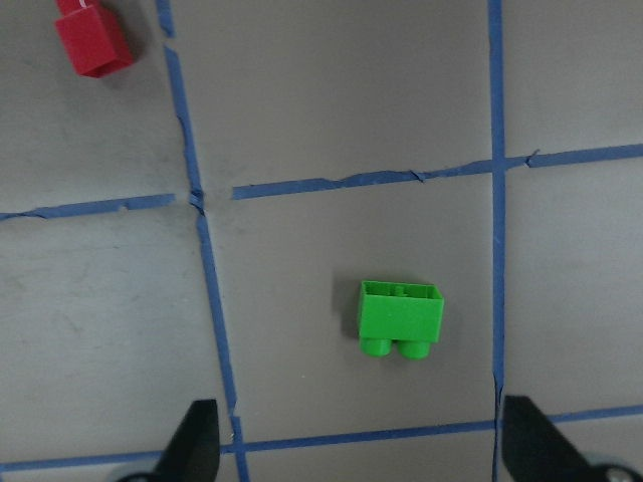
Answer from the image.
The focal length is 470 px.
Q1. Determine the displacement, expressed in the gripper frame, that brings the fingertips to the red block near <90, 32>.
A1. 16.7cm to the left, 18.0cm up, 16.5cm forward

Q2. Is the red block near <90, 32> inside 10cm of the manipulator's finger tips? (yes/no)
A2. no

